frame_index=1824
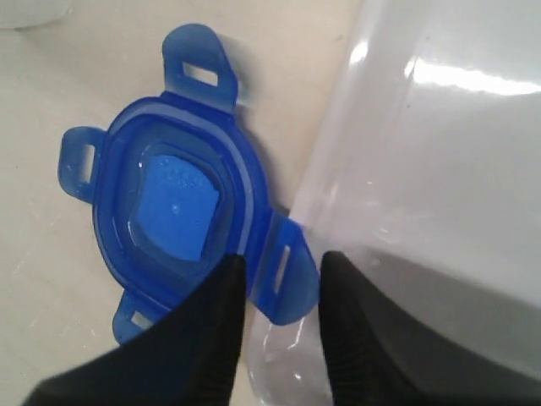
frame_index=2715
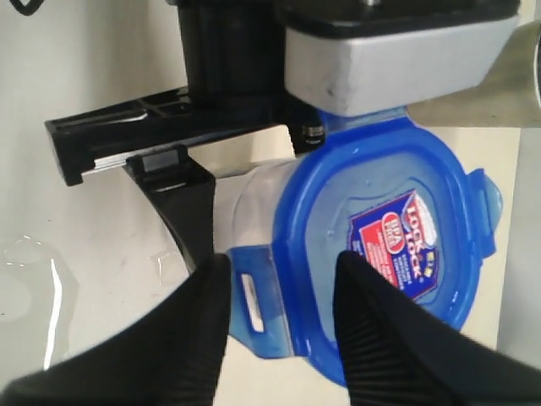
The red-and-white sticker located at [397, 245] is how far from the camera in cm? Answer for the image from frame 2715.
14.9

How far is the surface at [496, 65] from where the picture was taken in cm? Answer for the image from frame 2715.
30.8

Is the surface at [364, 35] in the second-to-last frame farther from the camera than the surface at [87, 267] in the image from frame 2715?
No

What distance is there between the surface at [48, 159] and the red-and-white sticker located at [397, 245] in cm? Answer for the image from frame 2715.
19.8

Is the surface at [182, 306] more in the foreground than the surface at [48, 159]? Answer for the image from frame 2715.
Yes

